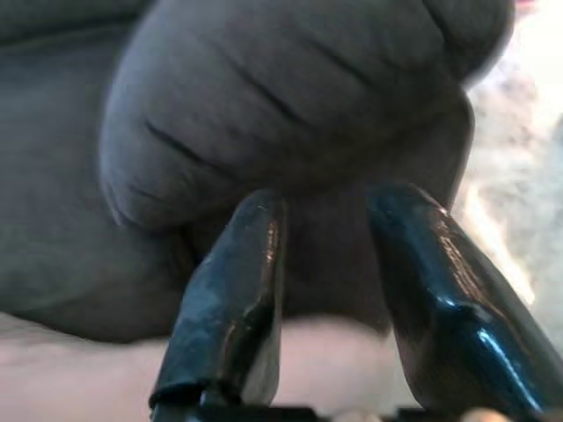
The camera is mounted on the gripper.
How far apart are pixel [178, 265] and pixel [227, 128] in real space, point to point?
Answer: around 150 millimetres
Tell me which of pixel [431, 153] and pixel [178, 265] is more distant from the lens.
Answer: pixel [178, 265]
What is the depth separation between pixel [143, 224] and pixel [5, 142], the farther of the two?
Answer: around 108 millimetres
